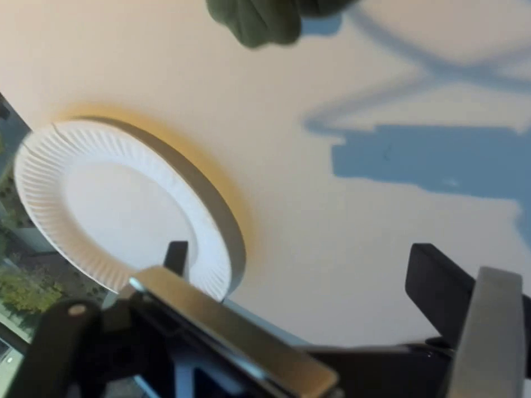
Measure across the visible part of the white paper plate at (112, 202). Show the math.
Real span ≈ 22.0 cm
Edges: (27, 136), (233, 288)
Span in the image = √((233 − 27)² + (288 − 136)²) = 256 px
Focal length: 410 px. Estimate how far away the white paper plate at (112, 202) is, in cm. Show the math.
Depth = focal length × real span / span in the image = 410 × 22.0 / 256 = 35.2 cm
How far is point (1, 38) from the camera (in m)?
0.312
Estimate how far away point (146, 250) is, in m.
0.413
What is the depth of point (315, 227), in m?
0.318
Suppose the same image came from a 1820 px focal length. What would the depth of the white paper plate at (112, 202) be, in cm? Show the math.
Depth = focal length × real span / span in the image = 1820 × 22.0 / 256 = 156.4 cm
